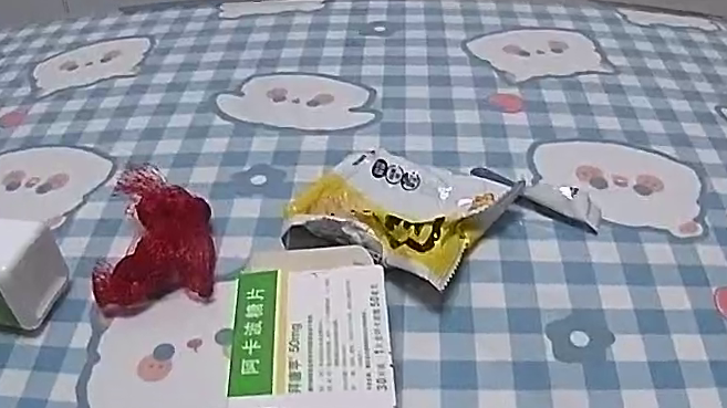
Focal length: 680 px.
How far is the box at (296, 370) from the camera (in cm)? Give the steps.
Real span ≈ 6.0 cm
Edges: (230, 373), (392, 366)
Span in the image = √((392 - 230)² + (373 - 366)²) = 162 px
Distance from the camera = focal length · real span / span in the image = 680 · 6.0 / 162 = 25.2 cm
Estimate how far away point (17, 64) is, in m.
0.504
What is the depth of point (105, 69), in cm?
47.6
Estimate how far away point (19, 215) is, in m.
0.358
